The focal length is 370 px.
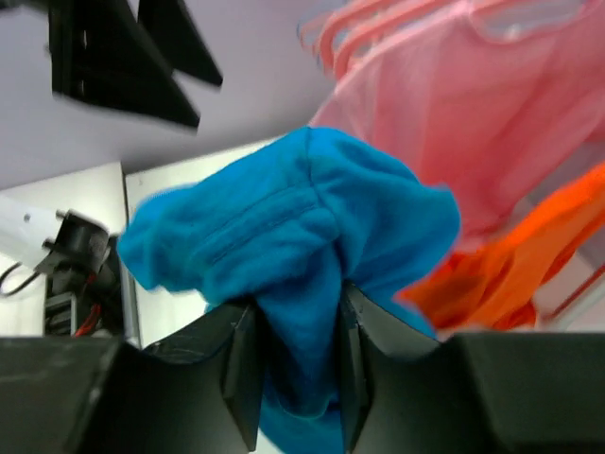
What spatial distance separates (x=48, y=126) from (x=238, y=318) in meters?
0.732

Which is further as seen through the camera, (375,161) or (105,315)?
(105,315)

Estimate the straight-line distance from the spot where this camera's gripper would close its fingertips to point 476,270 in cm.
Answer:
19.8

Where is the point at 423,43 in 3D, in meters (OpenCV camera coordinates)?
(0.114, -0.168, 0.341)

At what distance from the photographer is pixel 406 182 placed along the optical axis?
0.125 metres

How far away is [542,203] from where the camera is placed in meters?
0.263

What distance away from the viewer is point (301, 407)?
0.379 ft

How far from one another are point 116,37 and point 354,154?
17.5 centimetres

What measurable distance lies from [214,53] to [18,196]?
45.8cm

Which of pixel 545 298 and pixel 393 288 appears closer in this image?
pixel 393 288

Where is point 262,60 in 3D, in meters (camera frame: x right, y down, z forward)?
(-0.069, -0.309, 0.693)

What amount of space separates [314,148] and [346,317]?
0.054 metres

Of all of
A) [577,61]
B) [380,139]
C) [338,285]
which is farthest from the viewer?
[577,61]

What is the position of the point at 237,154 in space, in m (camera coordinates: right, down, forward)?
(-0.126, -0.144, 0.761)

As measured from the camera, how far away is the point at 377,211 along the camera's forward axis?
123 millimetres

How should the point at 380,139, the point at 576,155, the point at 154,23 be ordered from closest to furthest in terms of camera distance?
the point at 154,23, the point at 380,139, the point at 576,155

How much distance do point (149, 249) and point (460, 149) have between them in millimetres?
474

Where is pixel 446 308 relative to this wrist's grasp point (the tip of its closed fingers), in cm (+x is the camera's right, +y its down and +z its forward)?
(13.4, 5.5, 18.8)

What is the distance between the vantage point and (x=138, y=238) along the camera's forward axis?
0.436 feet

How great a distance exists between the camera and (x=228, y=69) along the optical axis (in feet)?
2.247

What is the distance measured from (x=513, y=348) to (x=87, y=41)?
0.846ft

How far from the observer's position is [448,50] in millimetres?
354

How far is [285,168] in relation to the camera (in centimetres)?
11.7

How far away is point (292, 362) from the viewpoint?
11.0cm

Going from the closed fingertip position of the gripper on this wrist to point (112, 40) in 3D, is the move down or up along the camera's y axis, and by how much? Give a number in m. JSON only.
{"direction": "up", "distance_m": 0.128}

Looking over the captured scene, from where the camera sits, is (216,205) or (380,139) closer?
(216,205)

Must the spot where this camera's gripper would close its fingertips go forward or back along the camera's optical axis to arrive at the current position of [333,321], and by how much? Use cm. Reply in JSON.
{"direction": "back", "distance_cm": 4.0}
